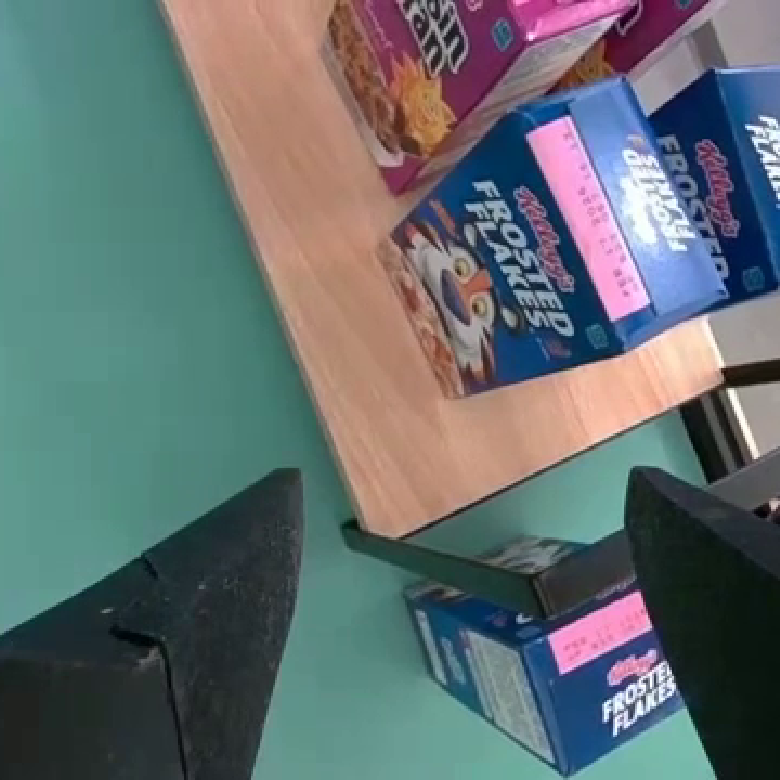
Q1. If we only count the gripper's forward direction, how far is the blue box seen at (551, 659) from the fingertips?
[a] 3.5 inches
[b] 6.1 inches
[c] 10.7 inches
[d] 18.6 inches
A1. a

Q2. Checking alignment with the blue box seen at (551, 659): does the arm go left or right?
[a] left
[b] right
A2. b

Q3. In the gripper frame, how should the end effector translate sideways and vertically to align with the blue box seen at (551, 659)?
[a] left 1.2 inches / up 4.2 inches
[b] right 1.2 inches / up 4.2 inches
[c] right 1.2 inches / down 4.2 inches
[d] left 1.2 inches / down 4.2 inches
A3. c

